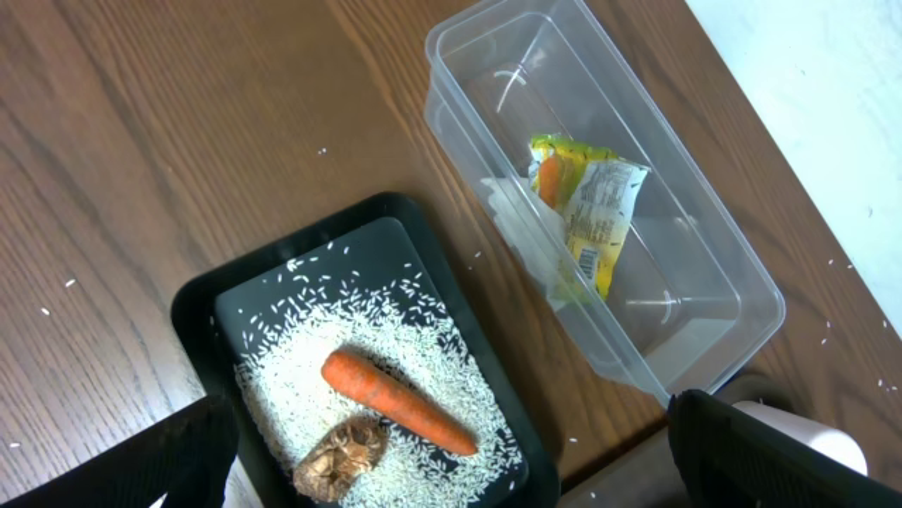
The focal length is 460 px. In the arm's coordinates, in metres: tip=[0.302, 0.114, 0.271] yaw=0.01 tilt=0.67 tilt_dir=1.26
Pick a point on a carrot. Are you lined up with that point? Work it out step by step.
Carrot: at (353, 374)
Going straight down, the gripper lands at: (365, 355)
Offset right in the image ≈ -0.010 m
Offset up in the image ≈ -0.013 m
Image right, in the arm's axes = (cos(yaw), sin(yaw)) = (cos(0.01), sin(0.01)) = (1.000, 0.010)
Image up, in the arm's axes = (-sin(yaw), cos(yaw)) = (-0.010, 1.000)
Move = offset right × image right + offset up × image up = -0.010 × (1.000, 0.010) + (-0.013) × (-0.010, 1.000) = (-0.010, -0.013) m
Goal = tip + move = (0.302, 0.114) + (-0.010, -0.013) = (0.292, 0.101) m
Length of the move = √((-0.010)² + (-0.013)²) = 0.016 m
Lined up (within 0.02 m)? 0.016 < 0.02, so yes
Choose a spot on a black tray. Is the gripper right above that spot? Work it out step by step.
Black tray: at (212, 350)
Going straight down, the gripper lands at: (365, 355)
Offset right in the image ≈ -0.112 m
Offset up in the image ≈ 0.003 m
Image right, in the arm's axes = (cos(yaw), sin(yaw)) = (cos(0.01), sin(0.01)) = (1.000, 0.010)
Image up, in the arm's axes = (-sin(yaw), cos(yaw)) = (-0.010, 1.000)
Move = offset right × image right + offset up × image up = -0.112 × (1.000, 0.010) + 0.003 × (-0.010, 1.000) = (-0.112, 0.002) m
Goal = tip + move = (0.302, 0.114) + (-0.112, 0.002) = (0.190, 0.116) m
Length of the move = √((-0.112)² + 0.002²) = 0.112 m
Lined up (within 0.02 m)? 0.112 ≥ 0.02, so no
